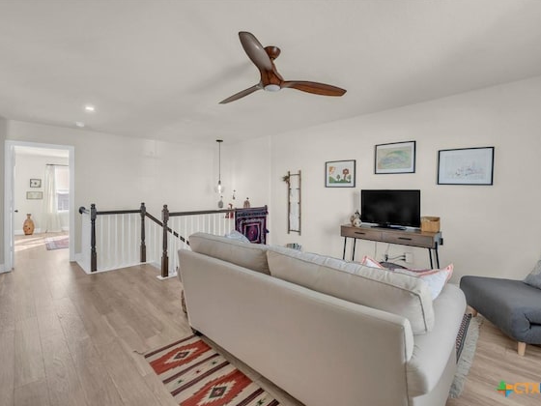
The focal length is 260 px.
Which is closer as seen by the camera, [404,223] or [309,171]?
[404,223]

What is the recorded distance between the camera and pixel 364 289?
4.02ft

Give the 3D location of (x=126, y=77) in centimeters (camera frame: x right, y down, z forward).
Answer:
(-148, -128, 264)

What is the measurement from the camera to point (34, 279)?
3688 millimetres

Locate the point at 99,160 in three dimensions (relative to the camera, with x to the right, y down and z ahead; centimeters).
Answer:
(-328, -81, 498)

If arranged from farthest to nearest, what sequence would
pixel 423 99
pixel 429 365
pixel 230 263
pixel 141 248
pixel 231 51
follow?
pixel 141 248
pixel 423 99
pixel 231 51
pixel 230 263
pixel 429 365

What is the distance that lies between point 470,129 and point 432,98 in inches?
23.8

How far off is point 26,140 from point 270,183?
427 cm

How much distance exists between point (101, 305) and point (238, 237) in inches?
71.7

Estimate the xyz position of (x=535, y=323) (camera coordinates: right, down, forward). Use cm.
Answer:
(207, 94, 204)

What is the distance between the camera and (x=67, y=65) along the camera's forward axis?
238cm

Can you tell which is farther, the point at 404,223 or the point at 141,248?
the point at 141,248

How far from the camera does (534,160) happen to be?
2.78m

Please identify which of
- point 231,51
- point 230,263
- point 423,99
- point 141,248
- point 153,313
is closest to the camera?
point 230,263

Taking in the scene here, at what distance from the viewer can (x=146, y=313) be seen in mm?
2674

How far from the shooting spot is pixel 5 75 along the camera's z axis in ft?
8.50

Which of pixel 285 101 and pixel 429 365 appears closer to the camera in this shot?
pixel 429 365

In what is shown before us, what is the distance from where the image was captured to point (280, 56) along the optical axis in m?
2.27

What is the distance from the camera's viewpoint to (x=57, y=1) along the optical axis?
63.9 inches

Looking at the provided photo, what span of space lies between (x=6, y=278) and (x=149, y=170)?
9.41 ft

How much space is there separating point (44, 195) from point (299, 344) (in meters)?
9.40

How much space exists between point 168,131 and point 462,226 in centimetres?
496

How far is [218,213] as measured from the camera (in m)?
4.68
